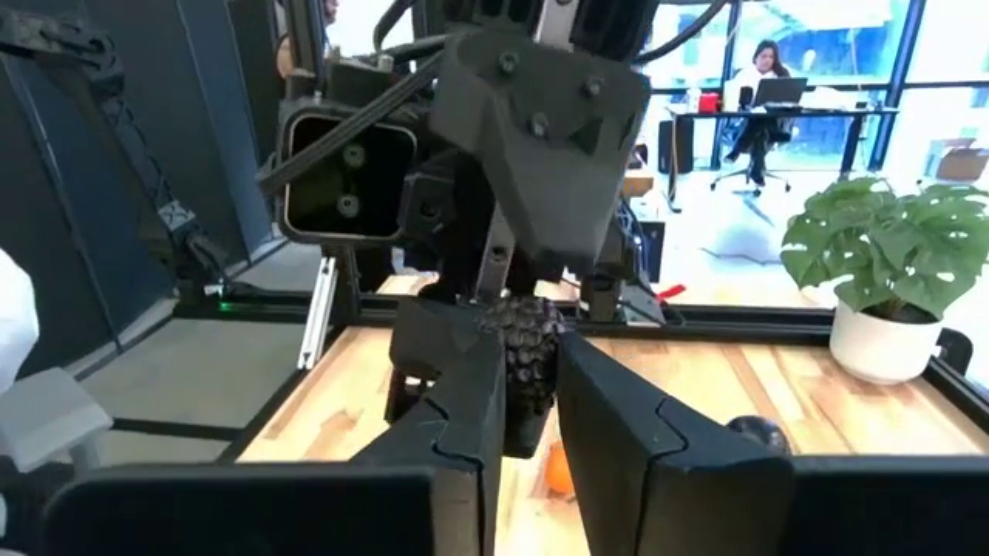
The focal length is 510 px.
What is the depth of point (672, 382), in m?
0.58
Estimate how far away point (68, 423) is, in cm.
60.1
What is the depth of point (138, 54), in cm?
254.6
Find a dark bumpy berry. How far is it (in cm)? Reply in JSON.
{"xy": [527, 317], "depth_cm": 11.1}
